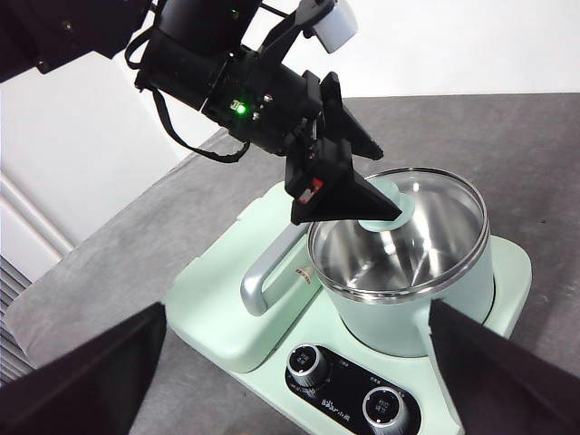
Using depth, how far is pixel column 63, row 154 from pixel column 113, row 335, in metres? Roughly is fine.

1.49 metres

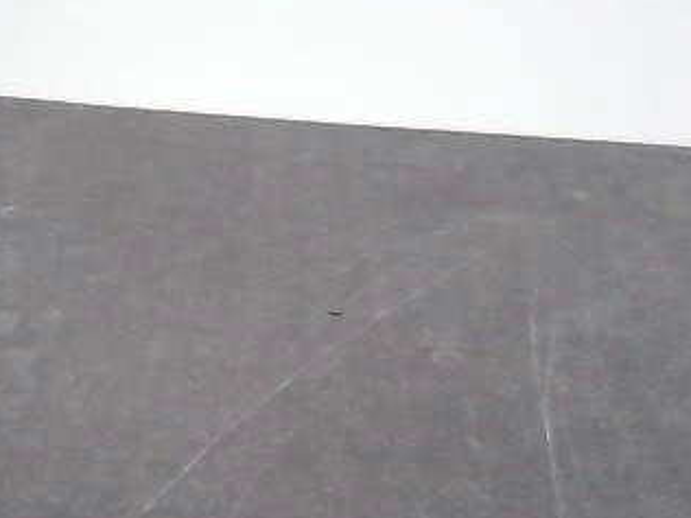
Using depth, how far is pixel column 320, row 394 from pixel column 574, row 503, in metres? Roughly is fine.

0.11 metres

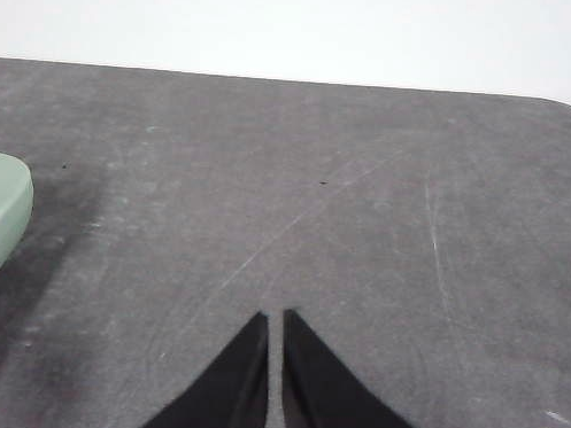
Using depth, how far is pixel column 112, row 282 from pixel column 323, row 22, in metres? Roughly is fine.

0.48 metres

